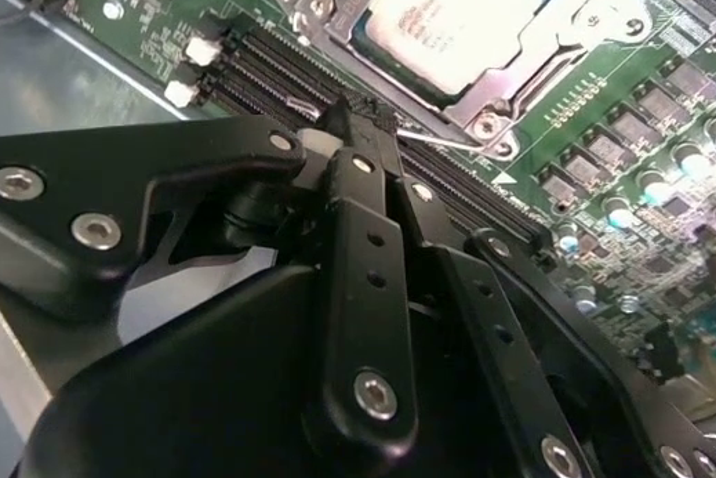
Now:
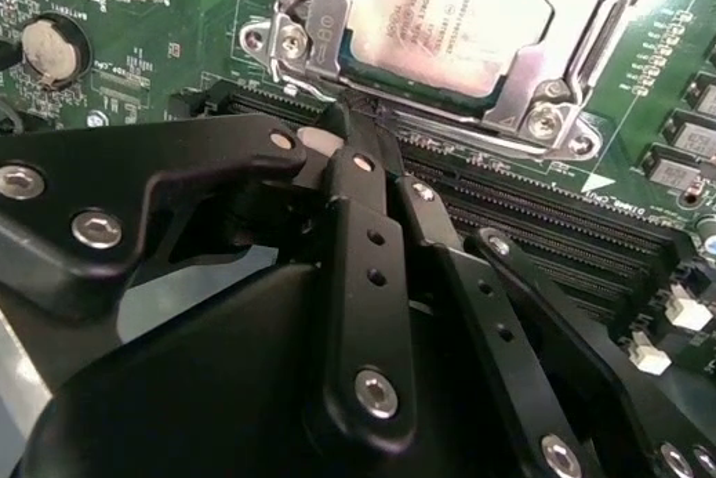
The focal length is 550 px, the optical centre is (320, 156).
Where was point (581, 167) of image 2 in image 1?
[497, 165]
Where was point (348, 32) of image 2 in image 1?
[368, 12]
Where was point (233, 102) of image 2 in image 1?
[249, 34]
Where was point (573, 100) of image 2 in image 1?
[510, 116]
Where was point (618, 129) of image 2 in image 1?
[532, 145]
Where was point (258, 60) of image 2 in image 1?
[282, 7]
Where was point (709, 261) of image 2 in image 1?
[558, 254]
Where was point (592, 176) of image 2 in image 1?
[503, 173]
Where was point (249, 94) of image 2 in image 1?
[263, 33]
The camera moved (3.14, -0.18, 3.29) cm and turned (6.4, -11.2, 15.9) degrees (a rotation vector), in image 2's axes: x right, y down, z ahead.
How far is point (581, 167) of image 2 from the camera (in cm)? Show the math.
In image 1: (497, 165)
Lens distortion: small
With the camera's turn undone = (497, 165) rotated by (-6.4, 11.2, -15.9) degrees = (629, 160)
Parallax in x = 629 − 581 = 48 px
Pixels from centre = 629 − 320 = 309 px
Depth = (focal length × move right − pixels from centre × move ahead) ÷ parallax = (550 × 3.14 − 309 × 3.29) ÷ 48 = (1727 − 1016.61) ÷ 48 = 710.39 ÷ 48 = 14.8 cm
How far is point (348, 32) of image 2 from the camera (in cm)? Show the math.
In image 1: (368, 12)
Lens distortion: small
With the camera's turn undone = (368, 12) rotated by (-6.4, 11.2, -15.9) degrees = (442, 50)
Parallax in x = 442 − 348 = 94 px
Pixels from centre = 442 − 320 = 122 px
Depth = (focal length × move right − pixels from centre × move ahead) ÷ parallax = (550 × 3.14 − 122 × 3.29) ÷ 94 = (1727 − 401.38) ÷ 94 = 1325.62 ÷ 94 = 14.1 cm
